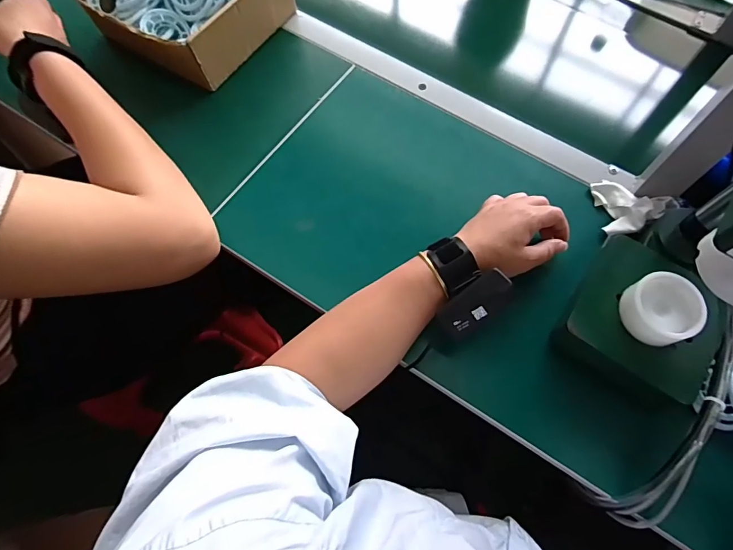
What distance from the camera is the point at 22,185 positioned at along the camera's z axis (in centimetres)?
34.6

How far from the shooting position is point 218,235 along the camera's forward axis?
450 millimetres

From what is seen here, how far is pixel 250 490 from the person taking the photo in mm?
236

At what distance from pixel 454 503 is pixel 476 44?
3.912ft

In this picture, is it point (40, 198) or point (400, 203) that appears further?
point (400, 203)

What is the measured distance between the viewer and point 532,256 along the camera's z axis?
39.6 centimetres

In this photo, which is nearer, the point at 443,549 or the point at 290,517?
the point at 290,517

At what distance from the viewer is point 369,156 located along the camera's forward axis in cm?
52.4

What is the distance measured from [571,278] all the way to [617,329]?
7.8 cm

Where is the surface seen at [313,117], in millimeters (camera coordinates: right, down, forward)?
(-64, -200, 536)

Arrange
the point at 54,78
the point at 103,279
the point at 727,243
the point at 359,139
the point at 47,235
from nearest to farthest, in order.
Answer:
the point at 727,243
the point at 47,235
the point at 103,279
the point at 54,78
the point at 359,139

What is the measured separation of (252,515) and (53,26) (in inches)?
21.31

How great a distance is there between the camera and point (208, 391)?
0.331 metres

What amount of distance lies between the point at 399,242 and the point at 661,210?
11.36 inches

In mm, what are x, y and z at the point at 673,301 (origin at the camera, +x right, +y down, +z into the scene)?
(283, 24, 360)

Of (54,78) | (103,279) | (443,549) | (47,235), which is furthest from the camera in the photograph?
(54,78)

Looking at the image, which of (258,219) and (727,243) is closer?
(727,243)

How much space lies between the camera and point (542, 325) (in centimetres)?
42.9

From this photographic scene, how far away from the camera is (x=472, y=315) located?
356mm

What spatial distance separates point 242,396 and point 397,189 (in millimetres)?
295

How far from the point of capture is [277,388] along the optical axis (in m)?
0.323

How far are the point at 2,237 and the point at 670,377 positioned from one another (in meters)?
0.549

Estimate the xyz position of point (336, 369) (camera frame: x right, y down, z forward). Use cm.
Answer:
(-2.4, 8.1, 36.0)
